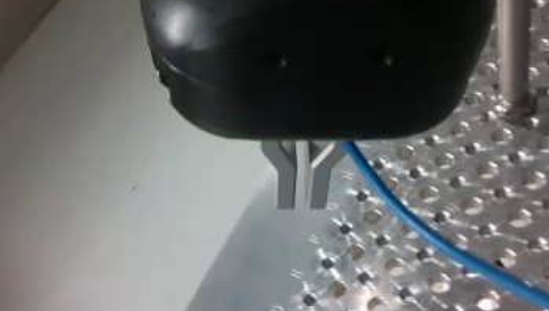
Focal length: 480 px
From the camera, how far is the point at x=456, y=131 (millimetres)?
247 mm or so.
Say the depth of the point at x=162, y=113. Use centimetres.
About 146.9 cm.
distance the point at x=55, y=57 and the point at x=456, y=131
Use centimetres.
Just about 202.6 cm.
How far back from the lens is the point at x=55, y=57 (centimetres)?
Close to 197.3 cm.
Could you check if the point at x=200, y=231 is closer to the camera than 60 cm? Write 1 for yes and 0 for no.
0
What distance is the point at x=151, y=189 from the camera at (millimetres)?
The camera is 1299 mm from the point at x=151, y=189.
